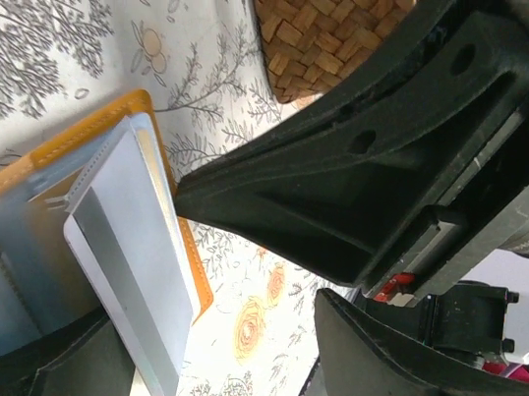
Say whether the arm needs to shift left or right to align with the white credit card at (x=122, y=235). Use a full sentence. In the photo, the white credit card is found to the left of the gripper.
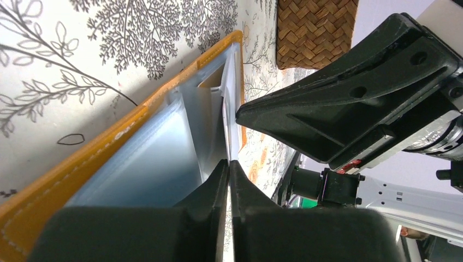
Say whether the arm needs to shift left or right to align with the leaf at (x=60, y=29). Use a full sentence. In the photo, the leaf at (x=60, y=29) is found to the left of the gripper.
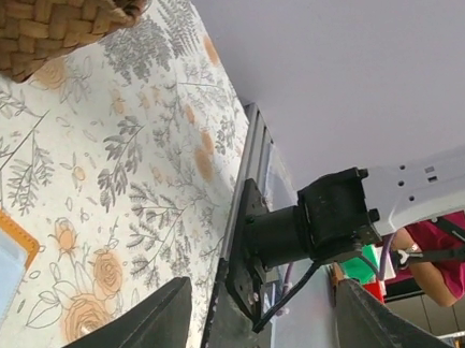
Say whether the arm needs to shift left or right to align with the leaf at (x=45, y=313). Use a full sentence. In the photo, the leaf at (x=45, y=313) is found to the left of the gripper.
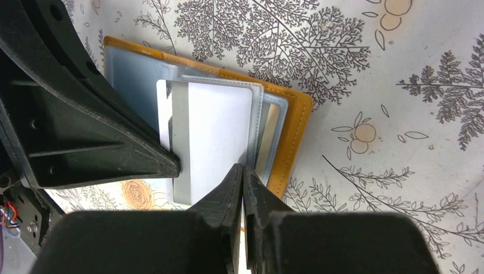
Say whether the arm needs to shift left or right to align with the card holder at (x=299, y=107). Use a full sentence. In the photo, the card holder at (x=299, y=107) is found to the right of the gripper.
